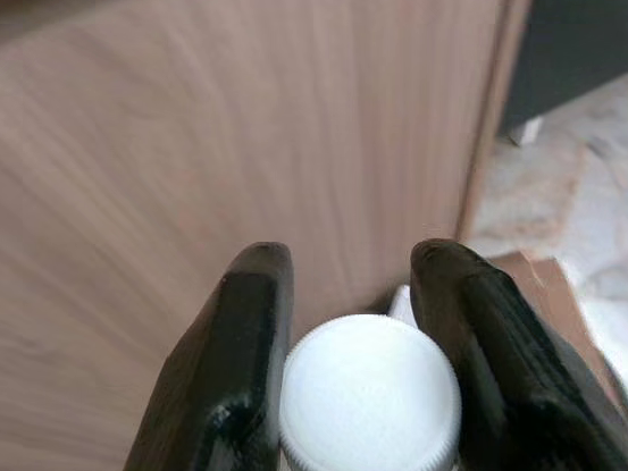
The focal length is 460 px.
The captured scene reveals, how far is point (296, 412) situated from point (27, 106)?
0.670ft

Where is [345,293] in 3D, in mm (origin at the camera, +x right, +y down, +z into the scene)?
(36, 65, 523)

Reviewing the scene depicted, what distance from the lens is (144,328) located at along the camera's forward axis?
1.245ft

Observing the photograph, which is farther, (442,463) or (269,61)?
(269,61)

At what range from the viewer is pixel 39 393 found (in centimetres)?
38.0

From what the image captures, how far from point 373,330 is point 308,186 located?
27.7 cm

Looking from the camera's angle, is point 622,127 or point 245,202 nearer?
point 245,202

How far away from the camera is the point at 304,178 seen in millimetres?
338

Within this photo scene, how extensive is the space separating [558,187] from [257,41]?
35.48 inches

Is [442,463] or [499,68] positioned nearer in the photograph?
[442,463]

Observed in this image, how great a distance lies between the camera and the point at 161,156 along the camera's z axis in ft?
0.86

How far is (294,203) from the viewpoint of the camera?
0.35 meters

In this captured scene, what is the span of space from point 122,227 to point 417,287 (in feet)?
0.78

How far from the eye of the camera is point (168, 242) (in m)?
0.32

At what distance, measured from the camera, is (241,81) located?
250 mm

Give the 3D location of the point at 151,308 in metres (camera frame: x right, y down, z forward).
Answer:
(-0.127, 0.056, 0.363)

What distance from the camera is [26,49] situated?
18.8cm

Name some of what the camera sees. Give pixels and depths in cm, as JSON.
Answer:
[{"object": "ribbed white screw cap", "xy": [367, 403], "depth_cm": 6.7}]
